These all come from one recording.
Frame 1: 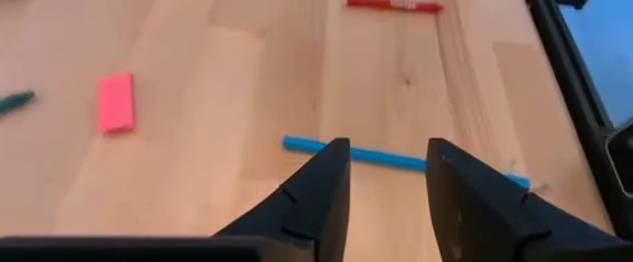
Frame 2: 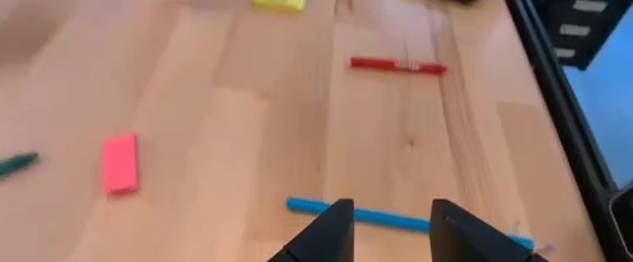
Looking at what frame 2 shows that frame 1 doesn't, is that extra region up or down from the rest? up
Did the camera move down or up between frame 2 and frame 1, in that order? down
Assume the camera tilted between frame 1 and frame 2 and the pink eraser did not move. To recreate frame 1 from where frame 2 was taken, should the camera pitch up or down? down
